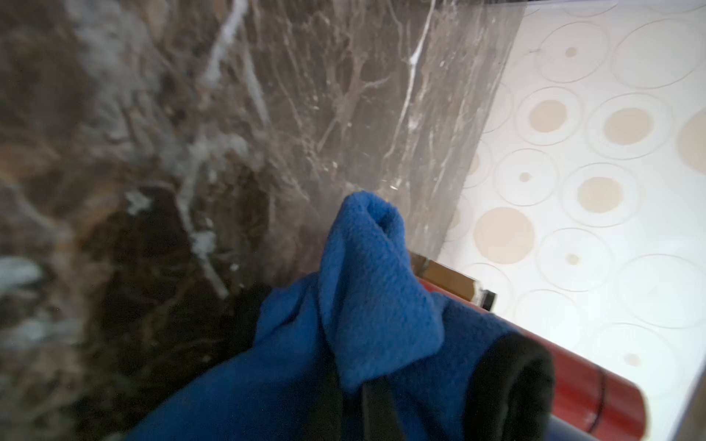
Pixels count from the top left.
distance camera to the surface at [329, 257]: 8 centimeters
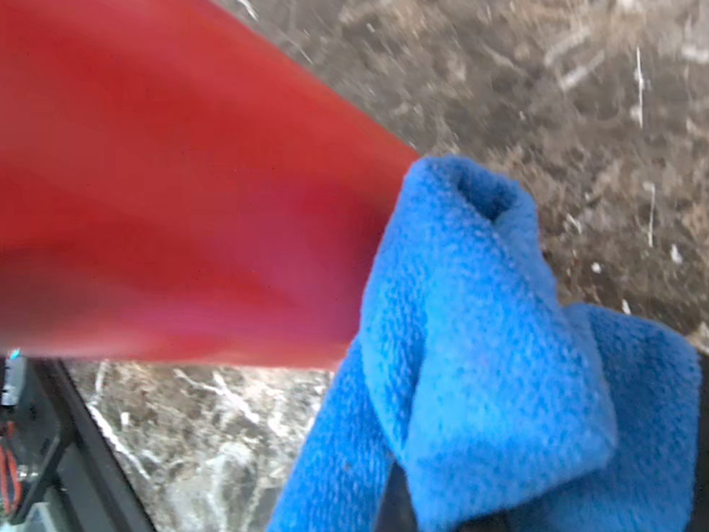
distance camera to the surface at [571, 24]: 21 centimeters
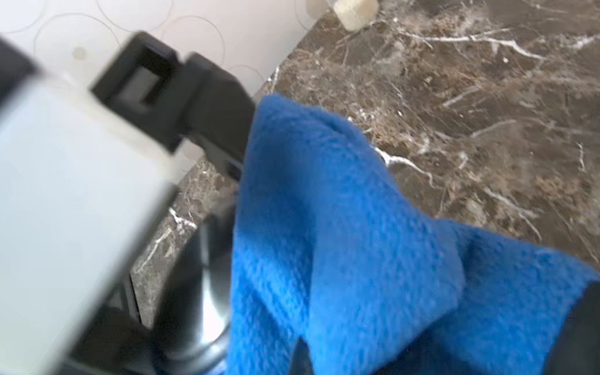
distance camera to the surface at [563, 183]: 29 centimeters
